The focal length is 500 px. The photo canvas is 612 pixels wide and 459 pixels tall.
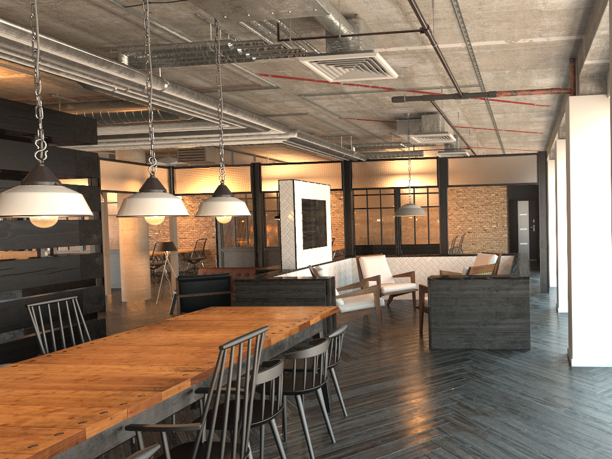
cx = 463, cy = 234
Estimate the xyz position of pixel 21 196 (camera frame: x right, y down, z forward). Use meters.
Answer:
(-1.83, -0.16, 2.06)

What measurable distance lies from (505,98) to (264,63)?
10.2 ft

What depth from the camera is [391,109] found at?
7.22 m

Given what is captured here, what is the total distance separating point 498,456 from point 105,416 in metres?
2.13

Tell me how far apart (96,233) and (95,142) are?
106 centimetres

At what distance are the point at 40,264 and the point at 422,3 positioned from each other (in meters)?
4.69

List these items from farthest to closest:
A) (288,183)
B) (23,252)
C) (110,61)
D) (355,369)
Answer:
(288,183), (23,252), (355,369), (110,61)

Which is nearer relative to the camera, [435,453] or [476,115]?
[435,453]

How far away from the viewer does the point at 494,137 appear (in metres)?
10.0

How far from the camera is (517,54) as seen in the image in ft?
16.0

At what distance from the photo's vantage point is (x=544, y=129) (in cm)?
918

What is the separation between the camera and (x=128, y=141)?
287 inches

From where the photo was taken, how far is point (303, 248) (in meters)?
7.37

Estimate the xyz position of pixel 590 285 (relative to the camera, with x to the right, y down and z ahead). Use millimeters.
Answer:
(1251, 508, 4912)

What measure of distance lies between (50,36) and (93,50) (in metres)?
1.33

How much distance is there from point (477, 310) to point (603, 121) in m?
2.44

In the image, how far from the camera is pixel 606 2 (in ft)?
10.7

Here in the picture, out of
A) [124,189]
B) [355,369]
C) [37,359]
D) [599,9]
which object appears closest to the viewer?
[37,359]

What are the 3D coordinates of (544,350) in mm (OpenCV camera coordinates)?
(911, 1297, 5559)

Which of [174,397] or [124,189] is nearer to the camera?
[174,397]

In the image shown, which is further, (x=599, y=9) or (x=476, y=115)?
(x=476, y=115)

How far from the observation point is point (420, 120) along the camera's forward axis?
7.88m

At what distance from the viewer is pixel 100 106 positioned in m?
5.93
